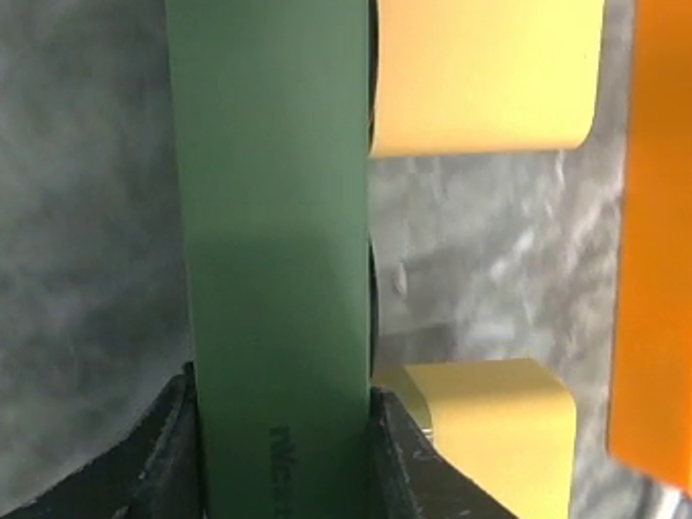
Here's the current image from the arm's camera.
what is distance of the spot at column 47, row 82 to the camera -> It's 0.142 m away.
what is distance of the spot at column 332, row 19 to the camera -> It's 0.111 m away.
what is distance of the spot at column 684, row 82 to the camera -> It's 0.212 m away.
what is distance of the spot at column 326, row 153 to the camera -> It's 0.116 m away.
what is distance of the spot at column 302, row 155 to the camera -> It's 0.115 m away.
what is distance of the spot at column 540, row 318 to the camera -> It's 0.228 m away.
